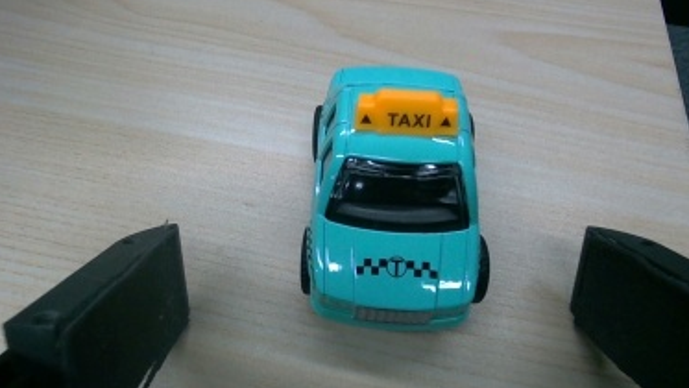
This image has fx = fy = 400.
(1) How long is the teal toy taxi from one end to the other?
Solution: 5.7 cm
(2) What's the depth of the teal toy taxi in this frame?
Solution: 7.9 cm
(3) Judging by the image, how wide do you think the teal toy taxi is?
Solution: 3.3 cm
